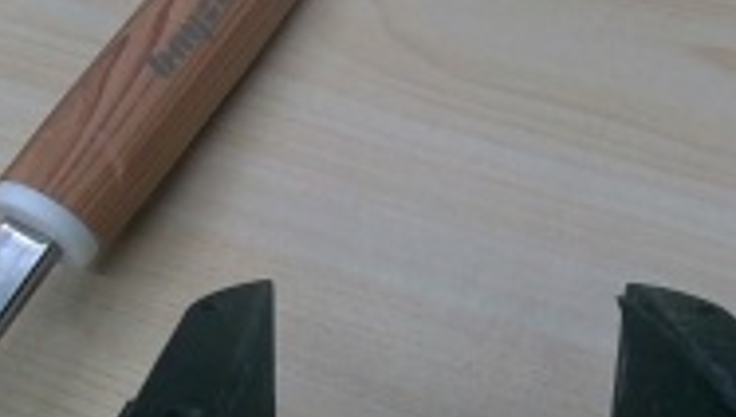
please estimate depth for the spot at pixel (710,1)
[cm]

17.8 centimetres

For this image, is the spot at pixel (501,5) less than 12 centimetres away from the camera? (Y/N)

N

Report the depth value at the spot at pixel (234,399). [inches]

2.9 inches

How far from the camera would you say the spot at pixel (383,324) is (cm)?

14.6 centimetres

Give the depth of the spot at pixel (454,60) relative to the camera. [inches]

7.0 inches

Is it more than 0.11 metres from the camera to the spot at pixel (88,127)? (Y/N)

Y

